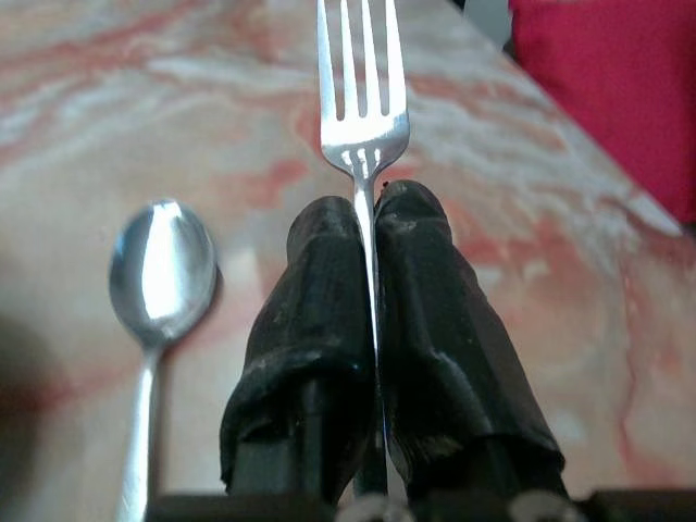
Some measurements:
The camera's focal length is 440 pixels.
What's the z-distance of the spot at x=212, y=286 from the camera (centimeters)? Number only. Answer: 18.1
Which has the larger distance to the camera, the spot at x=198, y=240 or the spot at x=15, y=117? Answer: spot at x=15, y=117
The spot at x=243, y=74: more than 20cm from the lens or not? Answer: yes
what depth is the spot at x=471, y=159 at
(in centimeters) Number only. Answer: 24.8
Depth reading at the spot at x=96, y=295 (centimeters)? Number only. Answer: 17.8
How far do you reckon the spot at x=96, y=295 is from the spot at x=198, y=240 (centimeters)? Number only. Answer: 4.6
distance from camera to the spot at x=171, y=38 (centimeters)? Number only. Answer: 34.0
